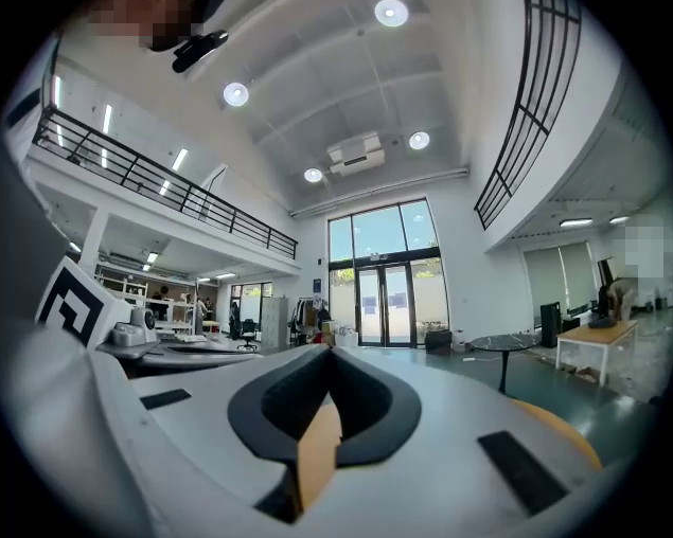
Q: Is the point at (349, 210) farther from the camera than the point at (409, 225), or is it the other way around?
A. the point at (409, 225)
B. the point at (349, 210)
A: B.
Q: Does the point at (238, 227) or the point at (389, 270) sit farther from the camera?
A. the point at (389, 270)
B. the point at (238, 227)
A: A.
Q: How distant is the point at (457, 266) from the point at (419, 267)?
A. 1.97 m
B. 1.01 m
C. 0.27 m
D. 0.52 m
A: B.
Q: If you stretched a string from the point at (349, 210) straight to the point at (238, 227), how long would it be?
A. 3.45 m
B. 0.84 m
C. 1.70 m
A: A.
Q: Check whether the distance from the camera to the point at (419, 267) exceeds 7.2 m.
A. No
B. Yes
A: A.
